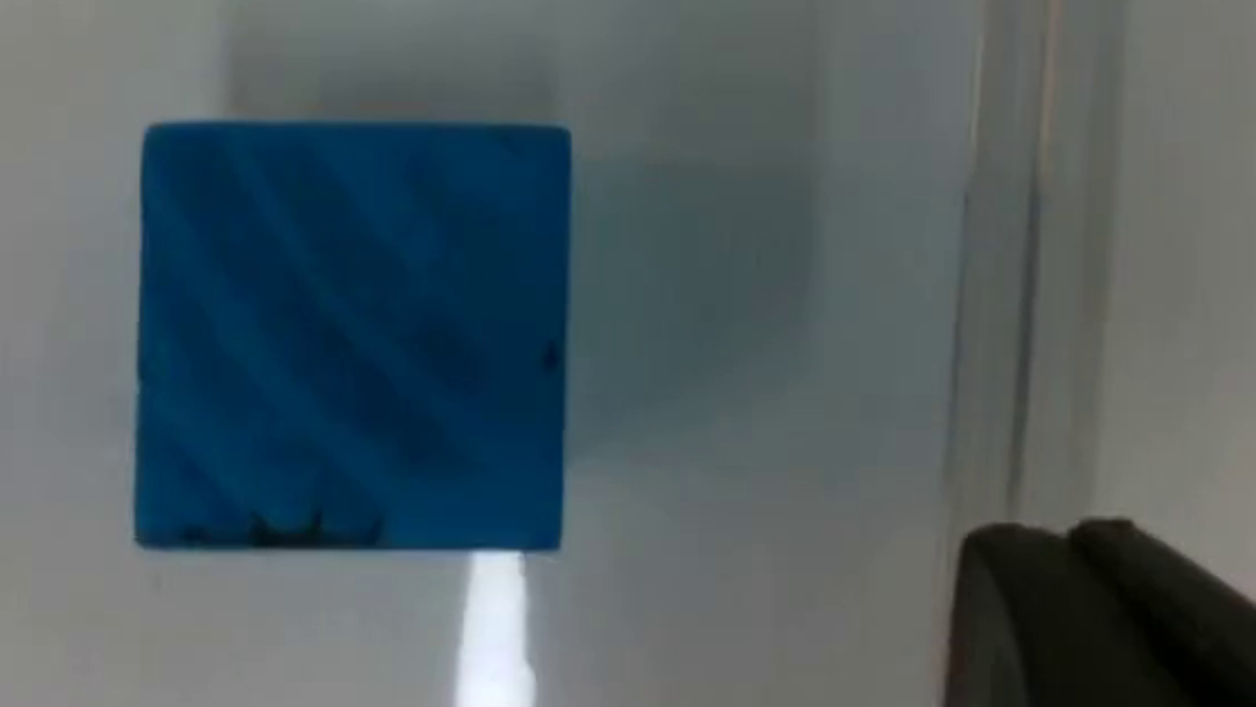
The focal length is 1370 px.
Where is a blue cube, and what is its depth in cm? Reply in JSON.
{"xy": [352, 282], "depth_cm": 15.6}
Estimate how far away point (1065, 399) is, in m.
0.21
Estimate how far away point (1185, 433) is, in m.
0.21
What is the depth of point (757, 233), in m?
0.21
